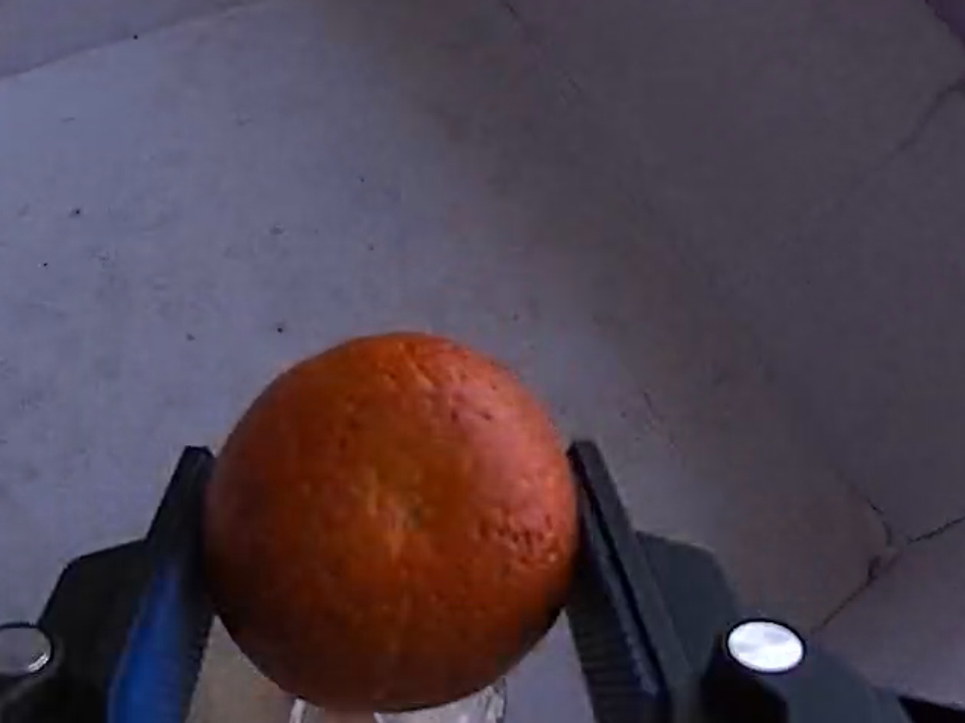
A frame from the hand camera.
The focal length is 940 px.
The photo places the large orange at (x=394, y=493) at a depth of 9.2 centimeters.
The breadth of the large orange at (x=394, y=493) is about 4.0 centimeters.
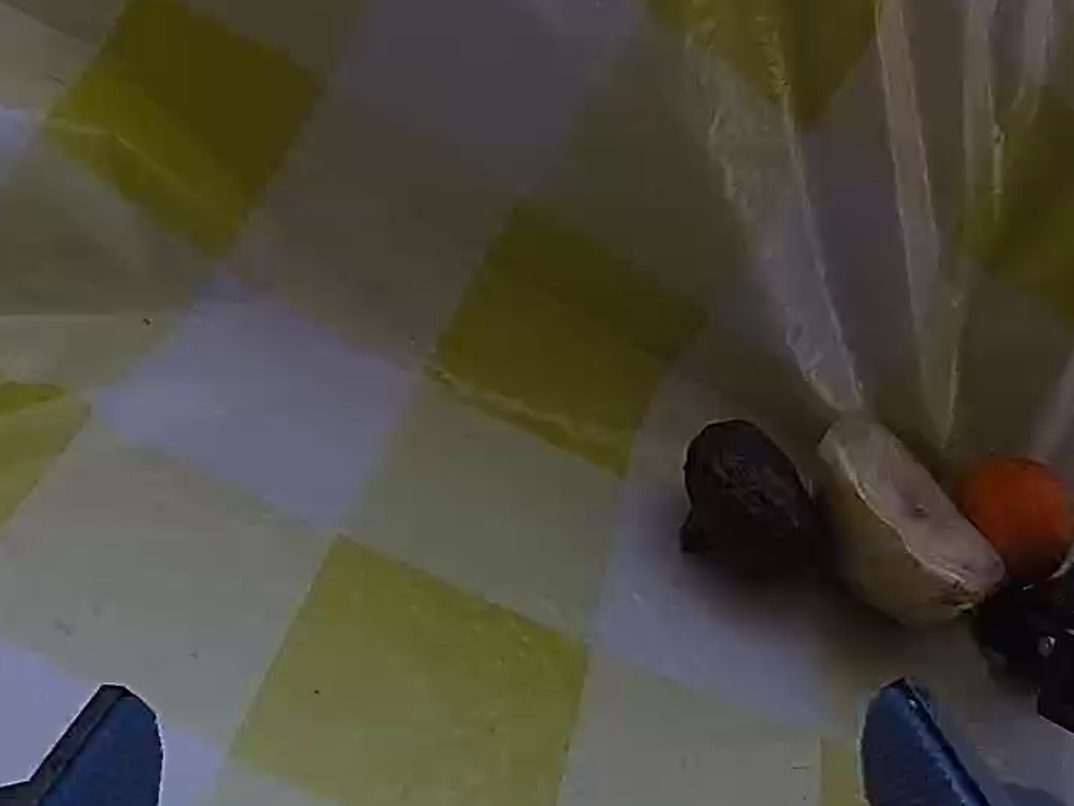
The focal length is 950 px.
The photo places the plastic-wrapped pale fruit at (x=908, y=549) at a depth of 20.7 centimeters.
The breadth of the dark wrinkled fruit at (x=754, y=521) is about 3.1 centimeters.
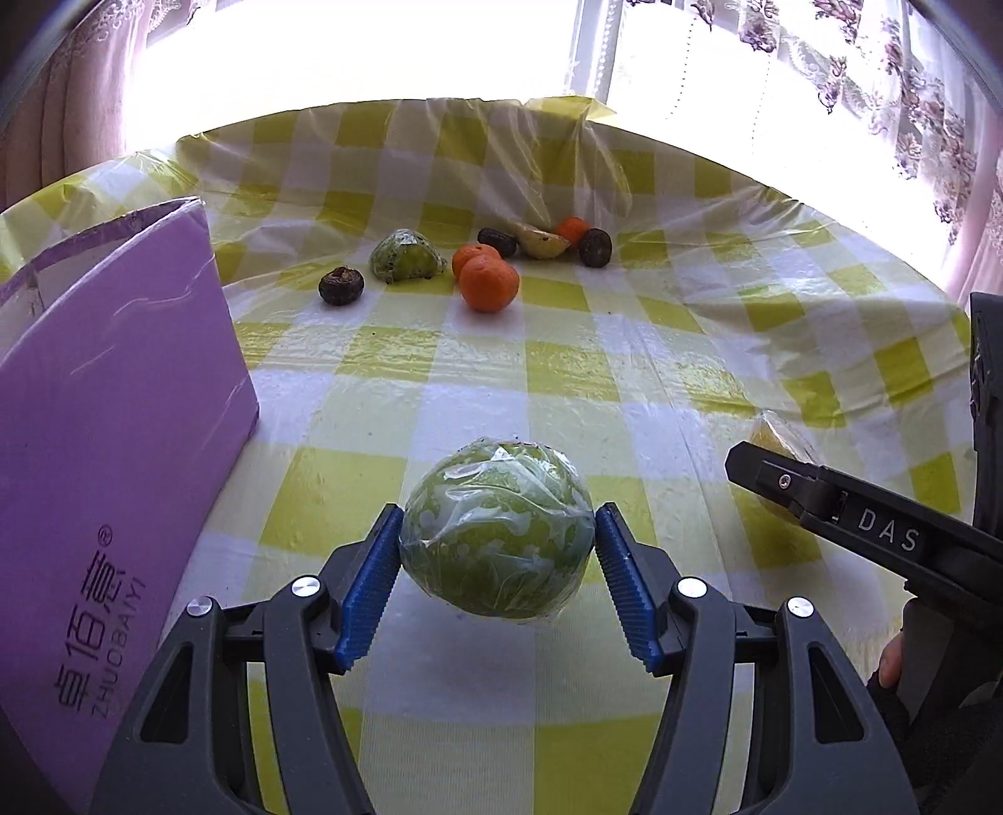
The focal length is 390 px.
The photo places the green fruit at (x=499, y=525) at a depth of 9.5 centimeters.
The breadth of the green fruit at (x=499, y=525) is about 5.5 centimeters.
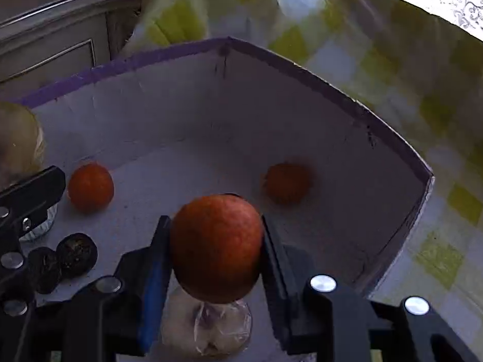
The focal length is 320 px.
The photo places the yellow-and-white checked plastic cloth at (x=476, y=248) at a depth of 26.3 centimeters.
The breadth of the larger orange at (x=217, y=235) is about 2.9 centimeters.
